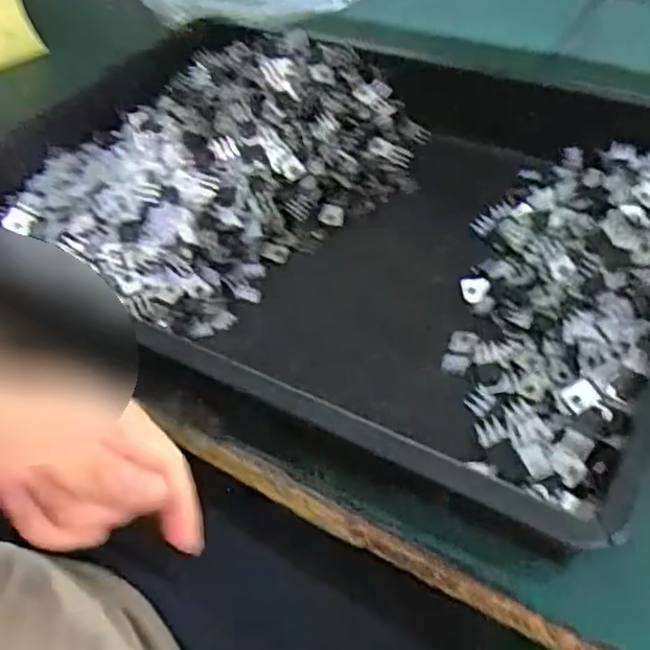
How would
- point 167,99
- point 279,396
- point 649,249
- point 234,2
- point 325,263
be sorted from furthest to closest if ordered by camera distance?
point 234,2 → point 167,99 → point 325,263 → point 649,249 → point 279,396

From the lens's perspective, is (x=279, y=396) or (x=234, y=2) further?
(x=234, y=2)

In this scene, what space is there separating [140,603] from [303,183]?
32.9 centimetres

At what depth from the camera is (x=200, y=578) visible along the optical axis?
0.52 m

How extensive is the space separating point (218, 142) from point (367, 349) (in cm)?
20.9

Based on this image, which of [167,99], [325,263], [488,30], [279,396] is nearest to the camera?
[279,396]

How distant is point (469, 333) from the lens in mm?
484

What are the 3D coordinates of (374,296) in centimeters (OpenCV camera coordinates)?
(3.8, -2.1, 53.0)

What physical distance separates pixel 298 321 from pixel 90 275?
6.61 inches

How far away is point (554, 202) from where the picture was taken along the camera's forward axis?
52.5 centimetres

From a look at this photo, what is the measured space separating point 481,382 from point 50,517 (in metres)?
0.26

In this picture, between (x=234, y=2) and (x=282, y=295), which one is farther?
(x=234, y=2)

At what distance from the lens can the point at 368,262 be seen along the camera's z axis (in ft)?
1.82

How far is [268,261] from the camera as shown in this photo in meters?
0.57

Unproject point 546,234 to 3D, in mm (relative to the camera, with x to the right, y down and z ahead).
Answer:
(160, -65, 506)

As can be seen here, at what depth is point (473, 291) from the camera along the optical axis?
50.7 cm

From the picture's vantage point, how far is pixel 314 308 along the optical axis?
1.750ft

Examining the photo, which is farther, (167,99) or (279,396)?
(167,99)

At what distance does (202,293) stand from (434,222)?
0.19 m

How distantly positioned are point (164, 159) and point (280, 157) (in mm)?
90

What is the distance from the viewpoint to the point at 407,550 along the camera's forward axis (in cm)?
40.0

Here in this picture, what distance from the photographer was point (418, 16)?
838 millimetres

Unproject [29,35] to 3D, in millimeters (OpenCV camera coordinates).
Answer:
(-365, -362, 932)
